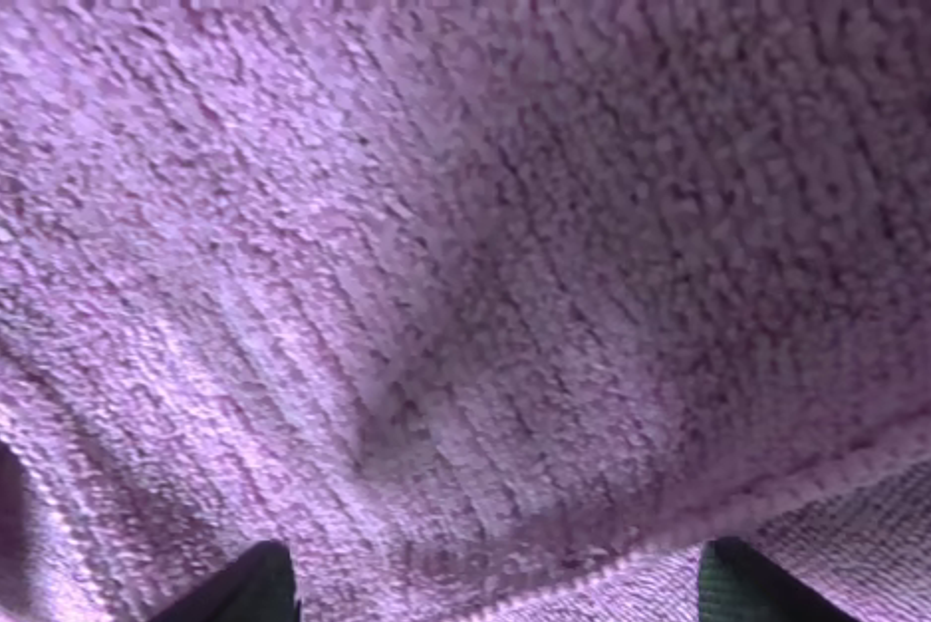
> How far is the purple cloth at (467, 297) in front of your fingers, counting only the direction they point? Use inches.
0.7
> The purple cloth, left or right of the fingertips, and how much? Use inches.
left by 0.1
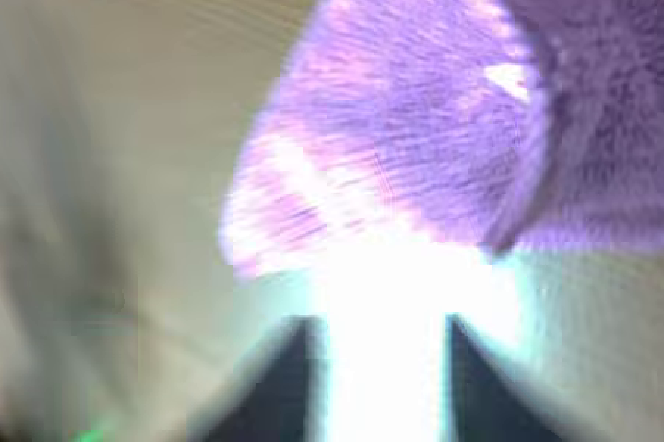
> How far is the purple cloth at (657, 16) in front of your fingers, counting only the direction they point? Use inches.
1.8
> The purple cloth, left or right of the fingertips, and how much? Use inches.
right by 2.7
